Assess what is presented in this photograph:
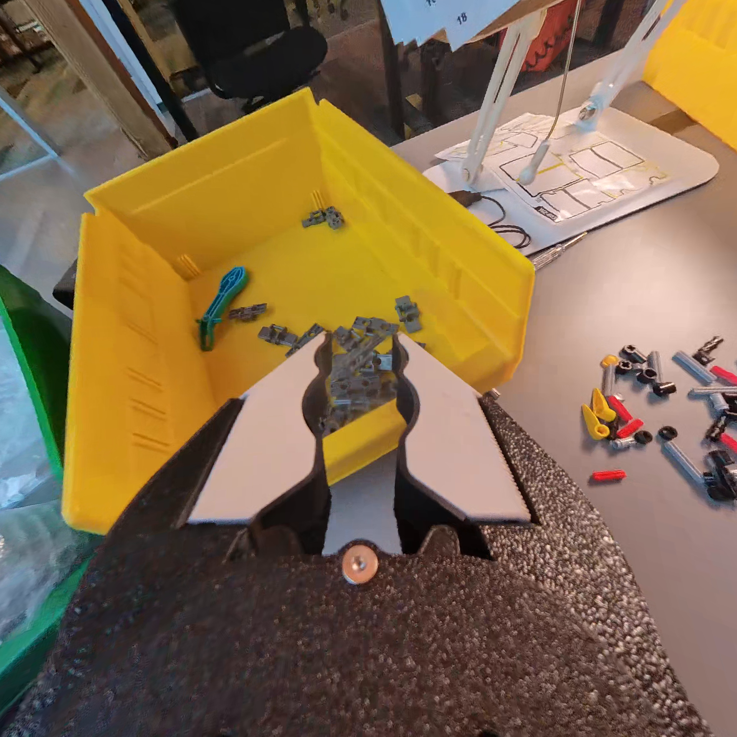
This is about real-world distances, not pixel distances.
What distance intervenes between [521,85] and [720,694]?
7.880 ft

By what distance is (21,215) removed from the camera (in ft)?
7.150

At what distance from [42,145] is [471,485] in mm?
4125

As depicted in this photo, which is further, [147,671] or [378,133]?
[378,133]

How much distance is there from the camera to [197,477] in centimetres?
7.1

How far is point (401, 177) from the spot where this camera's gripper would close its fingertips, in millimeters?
113

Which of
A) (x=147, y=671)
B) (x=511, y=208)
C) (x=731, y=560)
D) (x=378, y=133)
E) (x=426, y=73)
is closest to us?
(x=147, y=671)

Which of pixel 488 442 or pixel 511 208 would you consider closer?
pixel 488 442

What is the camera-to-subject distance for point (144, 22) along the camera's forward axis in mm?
3133

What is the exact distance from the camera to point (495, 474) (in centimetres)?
7.2

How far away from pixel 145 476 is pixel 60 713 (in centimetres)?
13.7

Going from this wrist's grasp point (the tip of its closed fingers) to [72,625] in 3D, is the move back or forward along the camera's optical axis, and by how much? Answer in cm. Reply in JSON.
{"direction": "back", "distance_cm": 10.5}

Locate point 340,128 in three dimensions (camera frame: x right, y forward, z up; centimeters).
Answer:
(-2.2, 24.3, 18.9)

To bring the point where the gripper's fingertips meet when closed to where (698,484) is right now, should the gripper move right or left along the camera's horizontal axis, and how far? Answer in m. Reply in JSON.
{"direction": "right", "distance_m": 0.178}

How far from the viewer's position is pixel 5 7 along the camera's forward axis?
313.6 centimetres

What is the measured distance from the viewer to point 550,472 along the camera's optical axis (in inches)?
2.86

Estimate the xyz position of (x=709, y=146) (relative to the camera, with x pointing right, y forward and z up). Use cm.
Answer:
(31.2, 28.3, 20.4)

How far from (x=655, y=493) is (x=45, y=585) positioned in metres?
0.318

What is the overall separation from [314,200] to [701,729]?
1.275 feet

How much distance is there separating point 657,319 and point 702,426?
77 millimetres

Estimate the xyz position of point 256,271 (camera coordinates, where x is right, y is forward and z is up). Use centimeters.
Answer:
(-11.7, 32.2, 10.1)

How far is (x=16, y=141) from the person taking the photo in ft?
9.893

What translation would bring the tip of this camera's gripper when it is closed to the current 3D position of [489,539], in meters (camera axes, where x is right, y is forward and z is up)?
(0.023, -0.093, -0.048)

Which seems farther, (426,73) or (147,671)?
(426,73)

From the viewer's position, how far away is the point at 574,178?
0.278 meters

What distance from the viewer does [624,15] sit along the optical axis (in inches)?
67.67

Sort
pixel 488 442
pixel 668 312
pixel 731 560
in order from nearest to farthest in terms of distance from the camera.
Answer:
1. pixel 488 442
2. pixel 731 560
3. pixel 668 312
